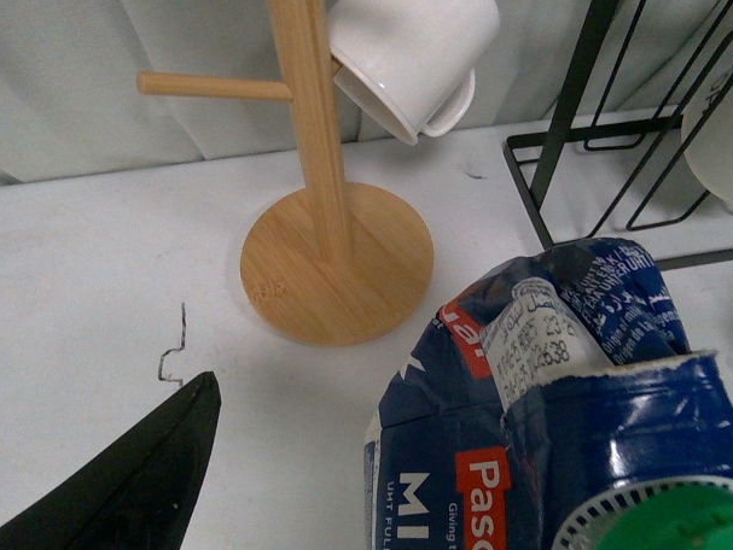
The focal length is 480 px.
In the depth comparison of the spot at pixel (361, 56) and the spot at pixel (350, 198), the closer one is the spot at pixel (361, 56).
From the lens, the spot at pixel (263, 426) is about 267 mm away.
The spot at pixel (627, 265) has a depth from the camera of 75 mm.
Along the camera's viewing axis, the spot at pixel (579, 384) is 61 mm out.
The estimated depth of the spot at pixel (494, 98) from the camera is 357 mm.
